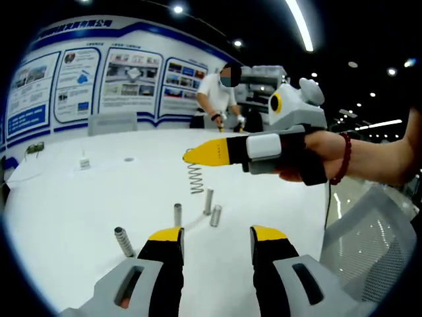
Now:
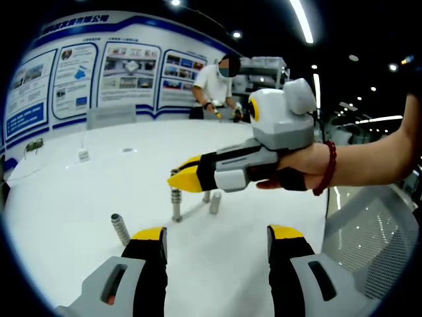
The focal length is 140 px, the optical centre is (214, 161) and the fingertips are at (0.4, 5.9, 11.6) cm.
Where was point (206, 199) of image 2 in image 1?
[206, 211]
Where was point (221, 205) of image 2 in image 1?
[221, 218]
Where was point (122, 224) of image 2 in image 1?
[125, 237]
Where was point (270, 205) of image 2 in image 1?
[269, 216]
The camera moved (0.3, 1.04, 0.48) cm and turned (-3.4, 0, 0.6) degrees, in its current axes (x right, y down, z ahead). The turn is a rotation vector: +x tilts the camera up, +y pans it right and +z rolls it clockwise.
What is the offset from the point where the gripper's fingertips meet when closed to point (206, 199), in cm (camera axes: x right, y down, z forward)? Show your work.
Same point in image 1: (206, 211)
Lens distortion: small
Without the rotation = (206, 211) rotated by (3.4, 0, -0.6) degrees = (207, 202)
Disparity in y = 202 − 199 = 3 px, too small to triangulate
Depth ≈ 26.3 cm
Right of the camera = (x − centre x) × depth ÷ focal length = (206 − 214) × 26.3 ÷ 140 = -1.5 cm
Down from the camera = (y − centre y) × depth ÷ focal length = (199 − 161) × 26.3 ÷ 140 = 7.1 cm
From the fingertips = (right, down, depth) − fingertips = (-1.5, 7.1, 26.3) − (0.4, 5.9, 11.6) = (-1.9, 1.2, 14.7) cm
Would closing now pinch that exact spot? no
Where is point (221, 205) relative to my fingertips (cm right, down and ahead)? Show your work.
Same point in image 1: (221, 218)
Lens distortion: small
Without the rotation = (221, 218) rotated by (3.4, 0, -0.6) degrees = (221, 208)
Disparity in y = 208 − 205 = 3 px, too small to triangulate
Depth ≈ 26.0 cm
Right of the camera ≈ 1.4 cm
Down from the camera ≈ 8.4 cm
From the fingertips = (right, down, depth) − fingertips = (1.4, 8.4, 26.0) − (0.4, 5.9, 11.6) = (1.0, 2.5, 14.4) cm
Would closing now pinch that exact spot? no
